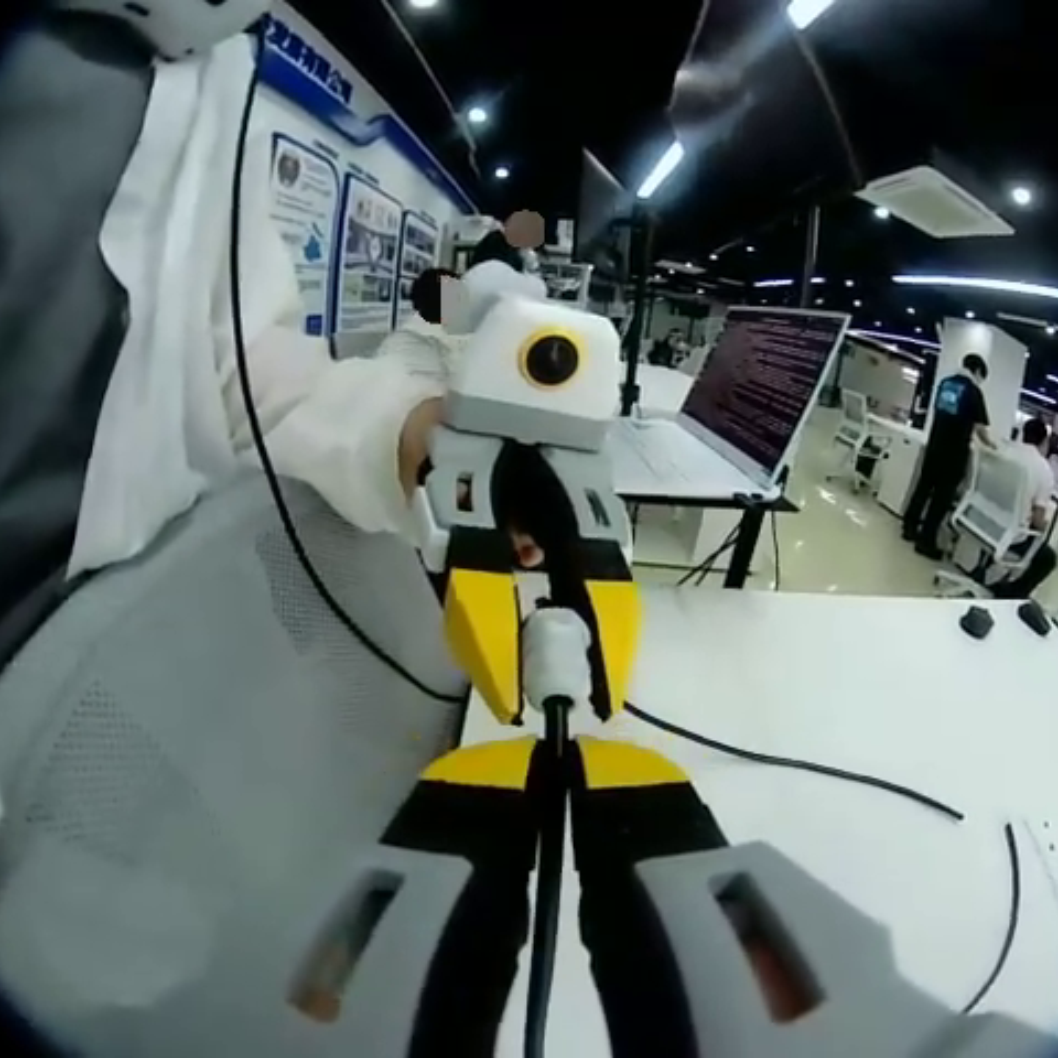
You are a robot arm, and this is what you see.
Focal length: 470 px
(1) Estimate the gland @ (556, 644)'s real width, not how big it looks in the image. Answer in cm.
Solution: Approximately 1.8 centimetres
